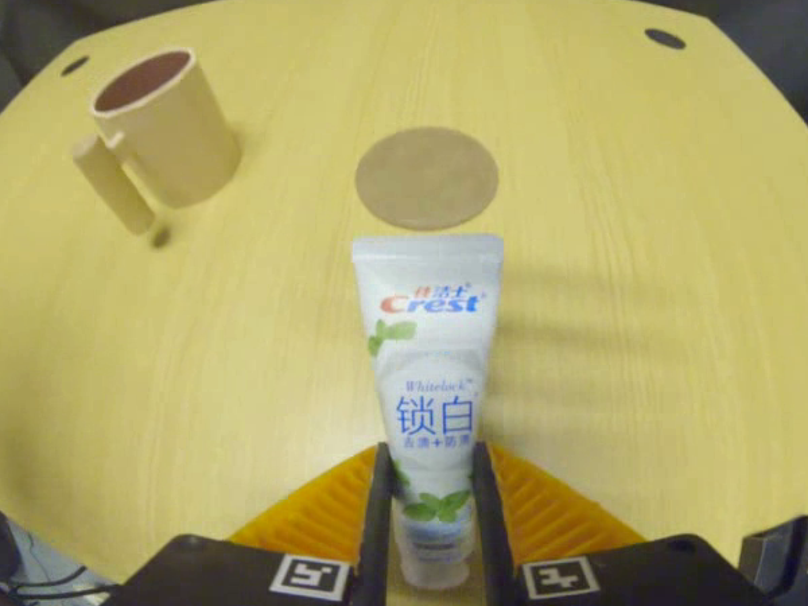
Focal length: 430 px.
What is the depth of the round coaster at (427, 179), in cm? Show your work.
Physical size ≈ 9.2 cm
Opposite edges: (354, 179), (498, 179)
Apparent size = 498 - 354 = 144 px
Depth = focal length * physical size / apparent size = 430 * 9.2 / 144 = 27.5 cm
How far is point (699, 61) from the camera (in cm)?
38.4
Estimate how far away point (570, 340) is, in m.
0.21
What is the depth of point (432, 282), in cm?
10.4
